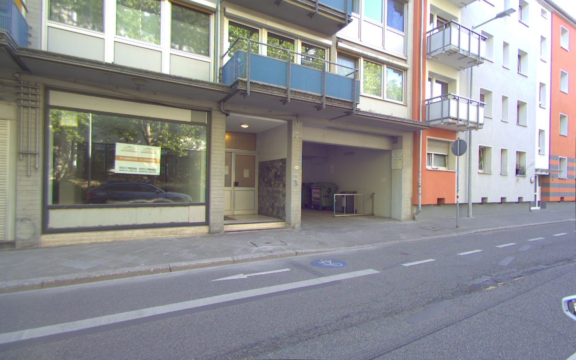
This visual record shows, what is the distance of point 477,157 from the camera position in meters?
15.7

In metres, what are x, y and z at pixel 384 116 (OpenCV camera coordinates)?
(3.24, -2.19, 10.18)

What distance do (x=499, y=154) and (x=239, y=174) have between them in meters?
14.4

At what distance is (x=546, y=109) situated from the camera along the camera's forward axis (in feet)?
61.7

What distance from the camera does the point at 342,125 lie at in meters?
10.7

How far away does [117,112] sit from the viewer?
7.11 metres

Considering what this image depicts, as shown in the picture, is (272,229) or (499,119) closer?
(272,229)

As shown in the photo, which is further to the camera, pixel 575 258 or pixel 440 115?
pixel 440 115

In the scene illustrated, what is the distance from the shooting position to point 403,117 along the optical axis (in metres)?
10.8

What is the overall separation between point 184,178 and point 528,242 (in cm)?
1096

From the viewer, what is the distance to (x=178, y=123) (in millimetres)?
8158

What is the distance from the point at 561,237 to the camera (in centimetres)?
897

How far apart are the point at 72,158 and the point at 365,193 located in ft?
39.9

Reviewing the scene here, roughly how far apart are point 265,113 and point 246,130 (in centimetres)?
253

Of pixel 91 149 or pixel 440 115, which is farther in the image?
pixel 91 149

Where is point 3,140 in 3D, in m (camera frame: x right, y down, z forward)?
(-5.92, -0.82, 6.09)

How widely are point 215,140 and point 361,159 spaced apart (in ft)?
26.9

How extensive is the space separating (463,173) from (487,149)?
2.66m

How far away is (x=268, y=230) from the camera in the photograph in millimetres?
8576

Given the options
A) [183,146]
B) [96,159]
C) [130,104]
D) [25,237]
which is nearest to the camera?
[25,237]

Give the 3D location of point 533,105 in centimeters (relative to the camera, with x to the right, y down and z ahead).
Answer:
(1476, -447, 1791)

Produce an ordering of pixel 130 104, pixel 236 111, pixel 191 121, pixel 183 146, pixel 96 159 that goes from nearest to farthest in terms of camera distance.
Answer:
pixel 130 104 < pixel 191 121 < pixel 236 111 < pixel 183 146 < pixel 96 159

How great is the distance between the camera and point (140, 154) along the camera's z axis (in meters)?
7.42
